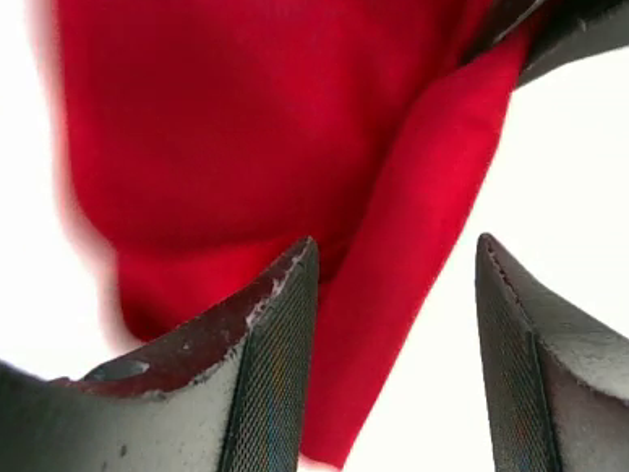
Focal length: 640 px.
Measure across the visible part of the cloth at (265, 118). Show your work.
Physical span: about 13.6 cm
Endpoints: (63, 92), (494, 148)
Apparent span = sqrt((494 - 63)^2 + (148 - 92)^2) = 435 px
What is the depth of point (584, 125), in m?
0.266
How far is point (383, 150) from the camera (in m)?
0.224
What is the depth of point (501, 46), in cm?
21.8
